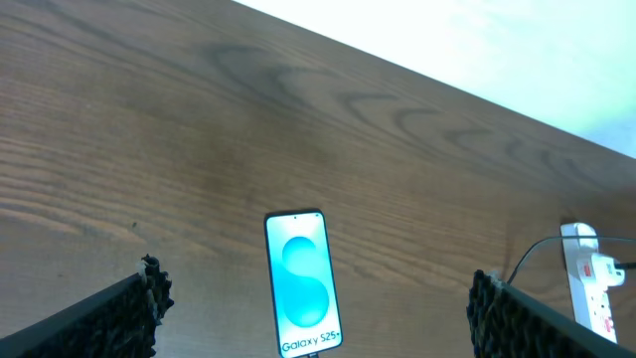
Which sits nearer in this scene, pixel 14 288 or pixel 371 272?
pixel 14 288

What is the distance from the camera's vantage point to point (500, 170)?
22.18 inches

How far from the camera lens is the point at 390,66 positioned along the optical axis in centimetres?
53.7

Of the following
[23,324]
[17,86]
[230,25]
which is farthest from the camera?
[230,25]

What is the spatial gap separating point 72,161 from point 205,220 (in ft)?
0.478

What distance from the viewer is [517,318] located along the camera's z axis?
0.073 meters

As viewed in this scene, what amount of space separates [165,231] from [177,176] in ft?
0.204

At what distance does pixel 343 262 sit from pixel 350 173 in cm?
12.0

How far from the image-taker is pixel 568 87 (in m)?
0.553

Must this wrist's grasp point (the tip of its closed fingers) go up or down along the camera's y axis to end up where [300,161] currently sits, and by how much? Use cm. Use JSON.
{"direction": "up", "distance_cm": 5.7}

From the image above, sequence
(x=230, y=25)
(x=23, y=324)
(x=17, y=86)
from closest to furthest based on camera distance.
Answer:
1. (x=23, y=324)
2. (x=17, y=86)
3. (x=230, y=25)

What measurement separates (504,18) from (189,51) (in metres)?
0.425

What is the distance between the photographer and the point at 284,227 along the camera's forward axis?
38.6cm

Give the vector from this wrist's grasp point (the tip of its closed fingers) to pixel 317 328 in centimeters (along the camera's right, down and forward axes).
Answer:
(-0.3, 13.6, 27.1)

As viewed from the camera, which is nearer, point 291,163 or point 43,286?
point 43,286

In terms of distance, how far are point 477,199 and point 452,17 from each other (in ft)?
0.914

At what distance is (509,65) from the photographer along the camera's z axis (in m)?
0.520

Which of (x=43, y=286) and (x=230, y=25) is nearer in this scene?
(x=43, y=286)

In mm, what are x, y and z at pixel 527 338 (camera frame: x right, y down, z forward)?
(45, 35, 70)

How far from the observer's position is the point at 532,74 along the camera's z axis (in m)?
0.531

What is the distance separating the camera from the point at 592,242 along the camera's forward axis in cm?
55.2

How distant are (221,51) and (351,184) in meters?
0.249

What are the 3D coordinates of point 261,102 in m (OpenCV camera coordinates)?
(-0.078, -0.101, 0.429)

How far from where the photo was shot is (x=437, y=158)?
516 mm

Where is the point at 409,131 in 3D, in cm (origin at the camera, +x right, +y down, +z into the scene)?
(14.1, -7.5, 51.1)

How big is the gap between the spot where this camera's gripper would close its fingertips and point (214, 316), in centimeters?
28.7

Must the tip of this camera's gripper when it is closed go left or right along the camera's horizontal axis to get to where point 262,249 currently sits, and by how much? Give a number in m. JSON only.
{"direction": "left", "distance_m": 0.066}
